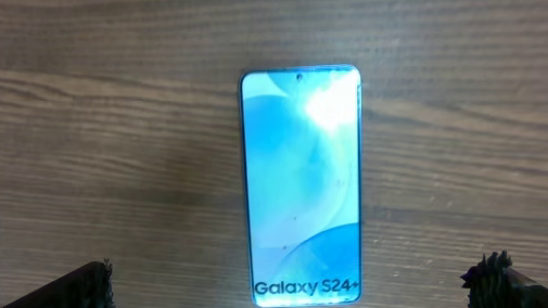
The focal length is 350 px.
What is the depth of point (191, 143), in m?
0.234
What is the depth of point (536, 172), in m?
0.238
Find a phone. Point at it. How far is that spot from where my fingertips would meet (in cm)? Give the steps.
Where the fingertips would meet: pixel (278, 282), depth ≈ 9.5 cm
Phone: pixel (298, 101), depth ≈ 22.2 cm
Ahead = object depth - fingertip depth = 22.2 - 9.5 = 12.7 cm
Right of the fingertips ≈ 1.2 cm
Down from the fingertips ≈ -6.9 cm
Distance = sqrt(ahead^2 + right^2 + down^2) = sqrt(12.7^2 + 1.2^2 + (-6.9)^2) = 14.5 cm
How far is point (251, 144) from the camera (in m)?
0.227
